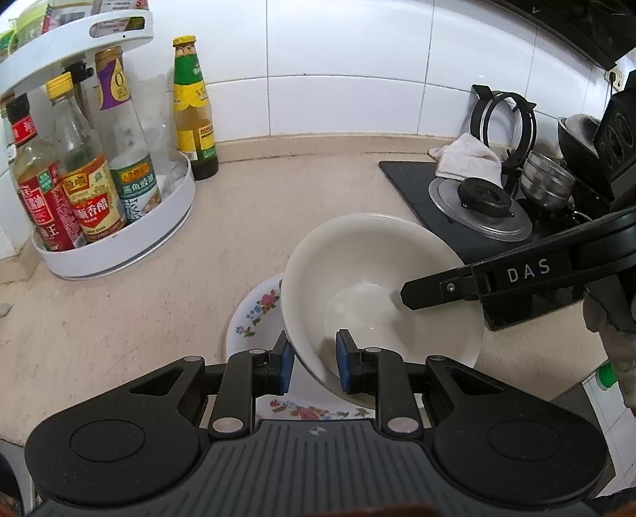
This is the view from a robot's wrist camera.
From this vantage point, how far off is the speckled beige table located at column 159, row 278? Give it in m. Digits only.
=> 0.330
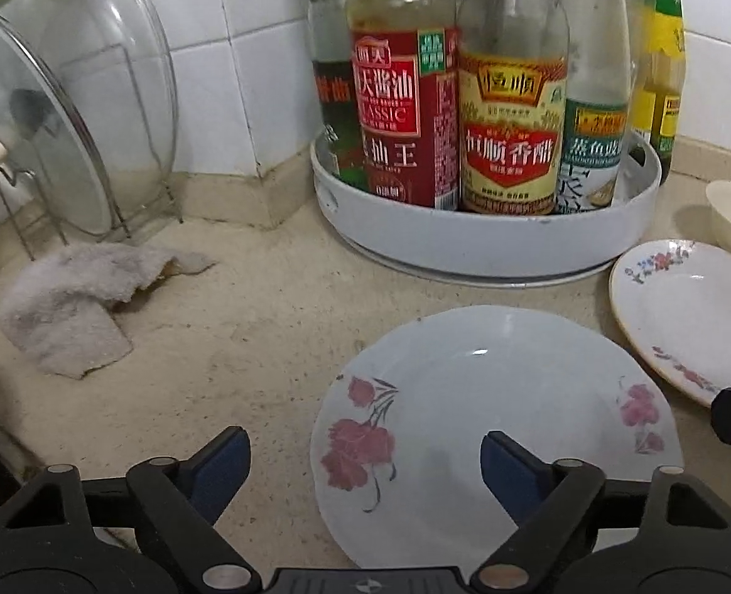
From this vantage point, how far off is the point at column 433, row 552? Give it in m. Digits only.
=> 0.173
